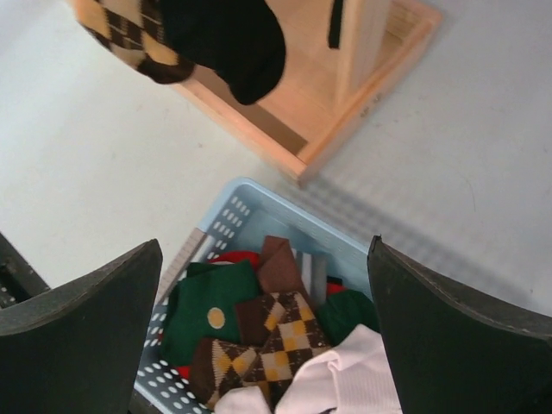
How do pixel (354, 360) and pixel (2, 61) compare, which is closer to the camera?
Pixel (354, 360), I think.
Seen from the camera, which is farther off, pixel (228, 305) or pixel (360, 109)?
Farther: pixel (360, 109)
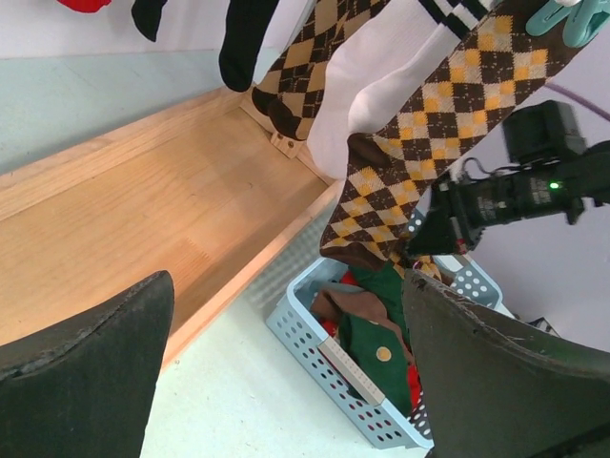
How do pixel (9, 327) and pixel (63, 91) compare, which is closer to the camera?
Pixel (9, 327), I think.
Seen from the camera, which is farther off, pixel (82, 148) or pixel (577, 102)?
Farther: pixel (577, 102)
